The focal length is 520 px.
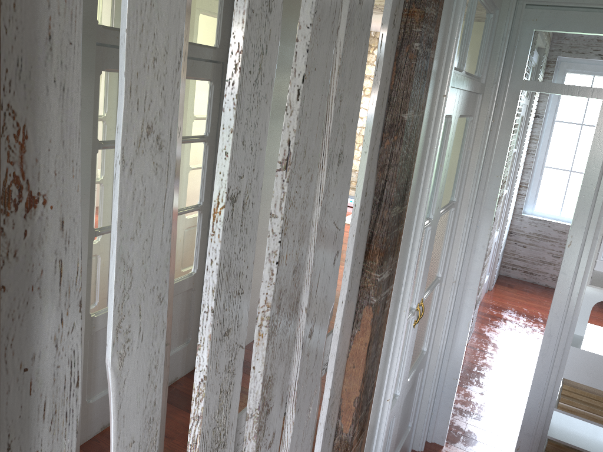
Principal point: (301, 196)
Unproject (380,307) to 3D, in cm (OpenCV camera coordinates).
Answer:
(24, 33, 155)

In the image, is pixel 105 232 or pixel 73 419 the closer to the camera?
pixel 73 419

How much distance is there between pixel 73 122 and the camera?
1.64 ft

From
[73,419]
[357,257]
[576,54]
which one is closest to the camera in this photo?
[73,419]

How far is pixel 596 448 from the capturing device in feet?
9.26

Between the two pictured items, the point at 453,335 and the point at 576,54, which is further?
the point at 453,335

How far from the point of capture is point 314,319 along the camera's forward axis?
120cm

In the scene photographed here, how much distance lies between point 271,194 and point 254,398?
2.89 metres

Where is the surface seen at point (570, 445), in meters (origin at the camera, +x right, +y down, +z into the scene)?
(1.46, 1.35, 2.83)

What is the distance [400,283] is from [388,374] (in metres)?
0.35

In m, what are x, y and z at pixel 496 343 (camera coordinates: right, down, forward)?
(1.72, 1.30, 4.61)

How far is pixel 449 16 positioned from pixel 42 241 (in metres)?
1.37

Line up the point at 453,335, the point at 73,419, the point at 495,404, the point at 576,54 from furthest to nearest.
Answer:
the point at 495,404
the point at 453,335
the point at 576,54
the point at 73,419

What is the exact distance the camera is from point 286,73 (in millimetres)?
3688

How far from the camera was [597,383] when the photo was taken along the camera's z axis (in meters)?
2.73

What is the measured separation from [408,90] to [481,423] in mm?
2879

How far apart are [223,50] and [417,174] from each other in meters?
1.94

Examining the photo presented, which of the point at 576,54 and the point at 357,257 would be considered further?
the point at 576,54

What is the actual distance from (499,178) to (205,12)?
2718mm

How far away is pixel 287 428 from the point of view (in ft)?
4.01

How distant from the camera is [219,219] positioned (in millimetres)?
773

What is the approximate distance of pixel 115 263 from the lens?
594 mm

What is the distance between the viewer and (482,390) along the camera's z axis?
12.6 ft
